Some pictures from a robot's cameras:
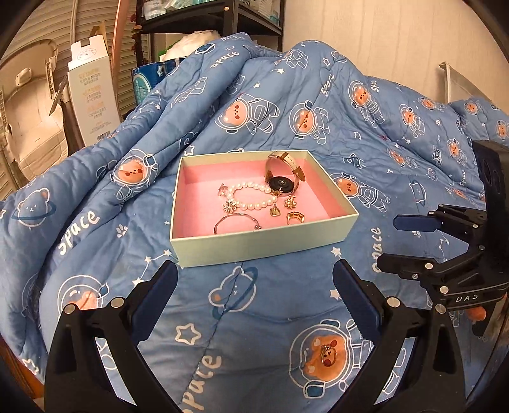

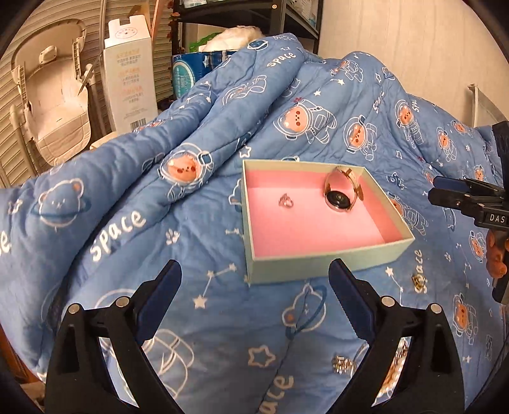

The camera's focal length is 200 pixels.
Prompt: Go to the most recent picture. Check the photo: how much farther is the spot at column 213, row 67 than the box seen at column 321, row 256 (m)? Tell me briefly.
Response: By about 0.240m.

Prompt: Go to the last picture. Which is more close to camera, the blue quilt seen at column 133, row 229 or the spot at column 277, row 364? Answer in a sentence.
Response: It's the spot at column 277, row 364.

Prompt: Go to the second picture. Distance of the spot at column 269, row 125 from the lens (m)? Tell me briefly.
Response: Roughly 0.309m.

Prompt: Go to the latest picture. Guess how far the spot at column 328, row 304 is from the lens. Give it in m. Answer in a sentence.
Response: I'd say 0.168m.

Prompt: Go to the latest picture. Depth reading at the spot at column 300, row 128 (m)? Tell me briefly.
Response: 0.300m from the camera.

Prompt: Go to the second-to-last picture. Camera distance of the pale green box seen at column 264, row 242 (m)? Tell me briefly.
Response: Roughly 0.188m.

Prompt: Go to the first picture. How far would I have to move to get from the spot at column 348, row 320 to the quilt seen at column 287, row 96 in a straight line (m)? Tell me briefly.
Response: Straight line: 0.370m.

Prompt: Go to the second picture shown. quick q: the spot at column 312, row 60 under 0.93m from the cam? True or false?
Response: True.

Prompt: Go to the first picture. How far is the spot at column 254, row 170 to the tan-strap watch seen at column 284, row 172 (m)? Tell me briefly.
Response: Somewhere around 0.052m.

